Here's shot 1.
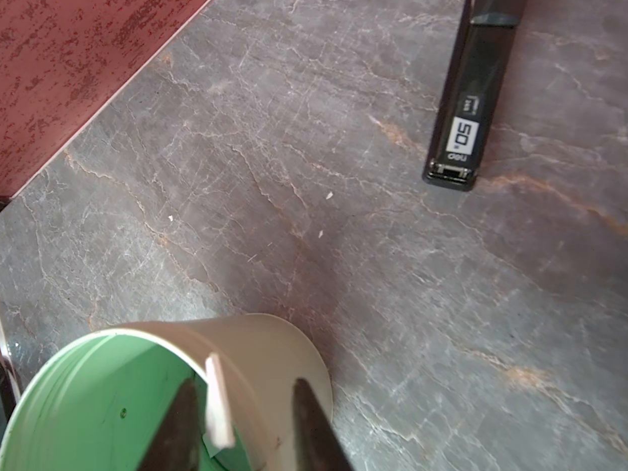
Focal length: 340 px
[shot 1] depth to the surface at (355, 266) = 25.8 cm
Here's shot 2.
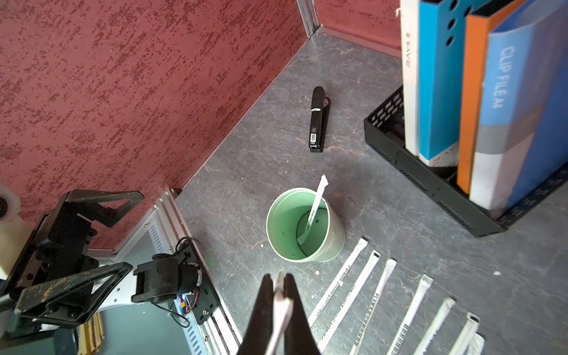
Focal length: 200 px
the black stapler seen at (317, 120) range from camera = 48.6 cm
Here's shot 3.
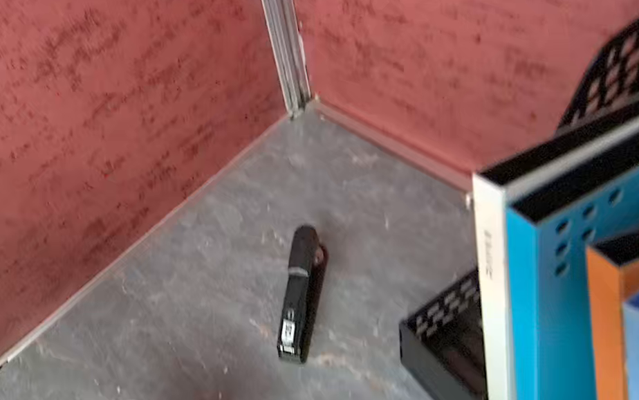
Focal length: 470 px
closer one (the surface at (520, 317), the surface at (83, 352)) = the surface at (520, 317)
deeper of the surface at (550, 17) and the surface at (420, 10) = the surface at (420, 10)
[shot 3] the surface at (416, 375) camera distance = 52.5 cm
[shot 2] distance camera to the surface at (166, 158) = 63.0 cm
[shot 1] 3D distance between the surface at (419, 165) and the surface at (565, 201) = 8.5 cm
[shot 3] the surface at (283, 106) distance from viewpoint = 86.7 cm
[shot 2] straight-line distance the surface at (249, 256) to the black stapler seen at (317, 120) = 35.2 cm
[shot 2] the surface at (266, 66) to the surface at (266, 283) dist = 70.6 cm
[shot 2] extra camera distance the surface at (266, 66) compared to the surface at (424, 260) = 32.8 cm
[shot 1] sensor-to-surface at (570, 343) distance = 23.2 cm
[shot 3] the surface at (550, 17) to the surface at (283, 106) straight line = 45.6 cm
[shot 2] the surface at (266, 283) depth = 9.2 cm
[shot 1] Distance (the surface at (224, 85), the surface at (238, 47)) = 3.8 cm
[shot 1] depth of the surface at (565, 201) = 24.4 cm
